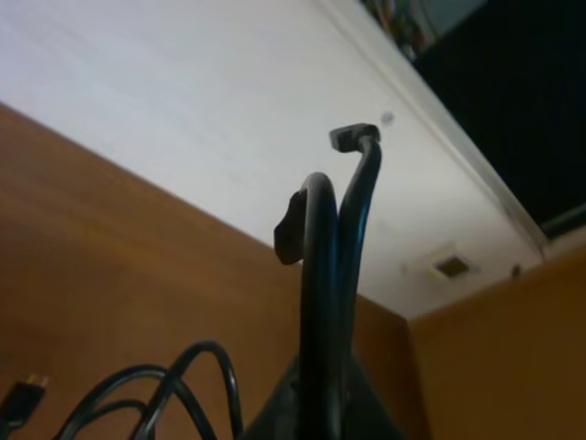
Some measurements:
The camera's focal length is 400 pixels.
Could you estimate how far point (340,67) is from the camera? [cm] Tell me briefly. Looking through the camera, point (340,67) is about 49.1cm away.
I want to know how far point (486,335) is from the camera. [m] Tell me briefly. The distance from the camera to point (486,335) is 0.874m.
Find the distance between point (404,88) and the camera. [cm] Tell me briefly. The range from the camera to point (404,88) is 52.1cm.
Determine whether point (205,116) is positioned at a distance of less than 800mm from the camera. yes
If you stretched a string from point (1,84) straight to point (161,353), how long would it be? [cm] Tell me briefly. The direct distance between point (1,84) and point (161,353) works out to 37.7cm.
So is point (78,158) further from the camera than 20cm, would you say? yes
